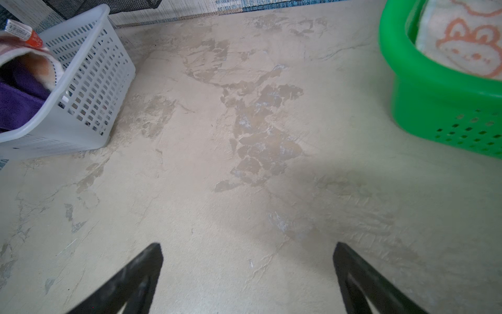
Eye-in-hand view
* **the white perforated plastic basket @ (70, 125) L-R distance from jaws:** 26.2 cm to the left
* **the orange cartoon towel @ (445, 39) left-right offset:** 18.0 cm to the right
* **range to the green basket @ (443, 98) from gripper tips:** 13.9 cm
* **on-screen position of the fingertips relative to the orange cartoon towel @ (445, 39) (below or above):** below
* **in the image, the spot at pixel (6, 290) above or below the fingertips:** below
